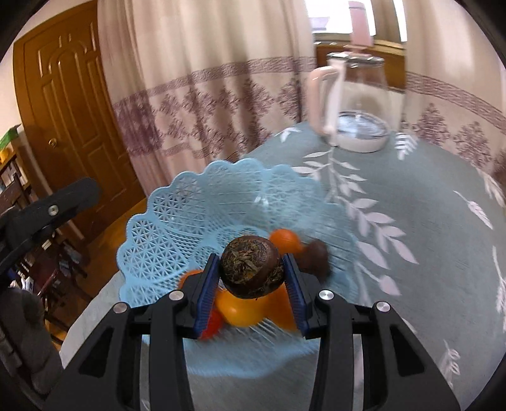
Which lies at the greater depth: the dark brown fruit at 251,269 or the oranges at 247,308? The oranges is the farther one.
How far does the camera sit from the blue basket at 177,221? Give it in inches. Its depth is about 8.6 inches.
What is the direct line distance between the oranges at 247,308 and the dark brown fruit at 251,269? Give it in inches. 2.3 inches or so.
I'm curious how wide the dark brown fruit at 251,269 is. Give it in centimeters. The dark brown fruit at 251,269: about 3.6 centimeters.
